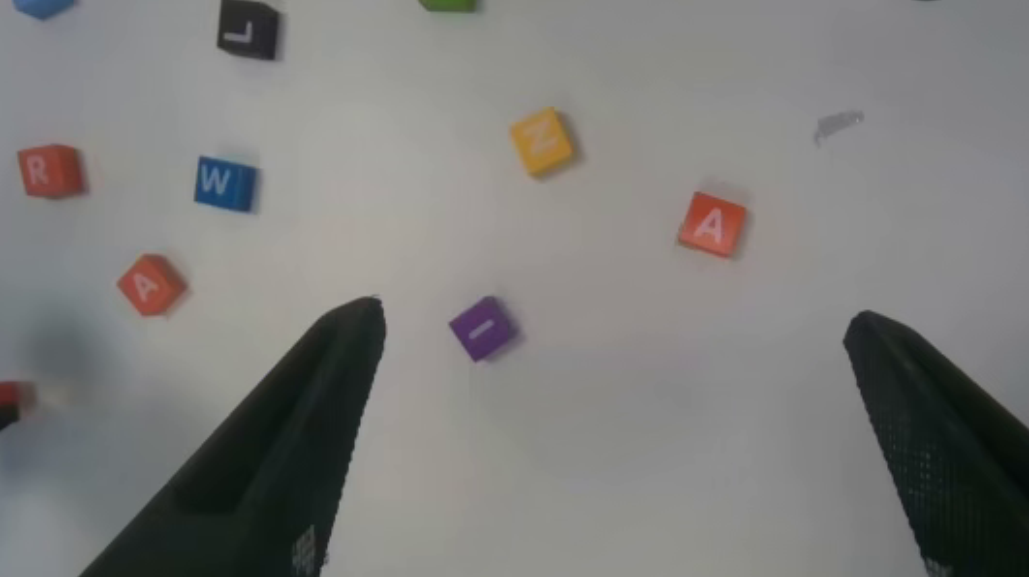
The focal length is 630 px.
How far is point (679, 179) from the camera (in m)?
0.368
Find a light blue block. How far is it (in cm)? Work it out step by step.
Position in the image: (223, 179)
Edges: (197, 179), (252, 190)
Span in pixels = √((252 − 197)² + (190 − 179)²) = 56 px
Physical span ≈ 3.4 cm
Distance from the camera = focal length × physical span / span in pixels = 630 × 3.4 / 56 = 38.2 cm
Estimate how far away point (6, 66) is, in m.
0.421
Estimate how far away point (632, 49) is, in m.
0.362
